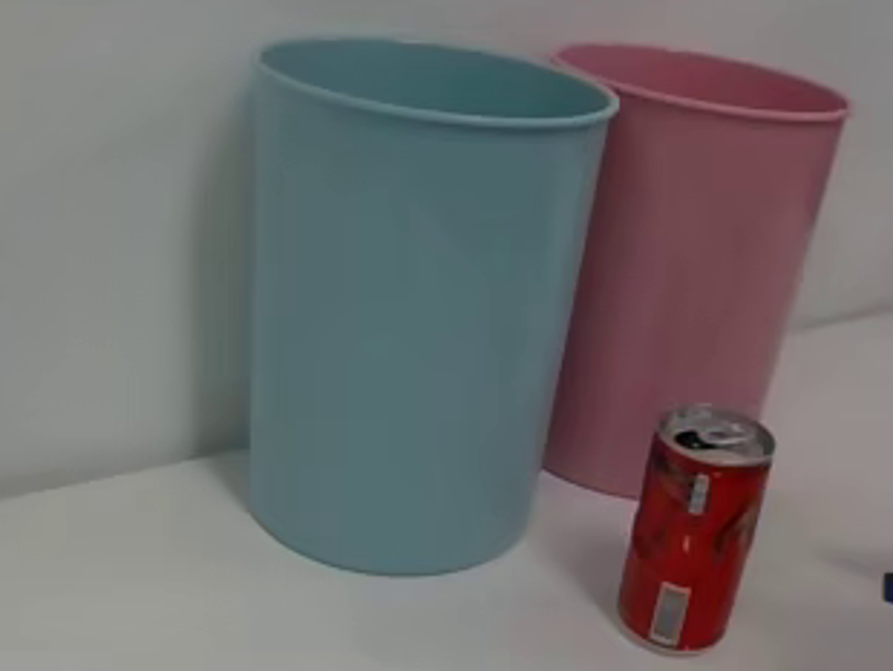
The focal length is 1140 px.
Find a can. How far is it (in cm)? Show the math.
Position in the image: (692, 531)
Edges: (662, 649), (722, 411)
Apparent span = √((722 - 662)² + (649 - 411)²) = 245 px
Physical span ≈ 10.7 cm
Distance from the camera = focal length · physical span / apparent span = 1140 · 10.7 / 245 = 49.8 cm
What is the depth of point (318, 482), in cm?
51.2
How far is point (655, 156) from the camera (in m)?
0.55
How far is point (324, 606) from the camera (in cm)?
49.6
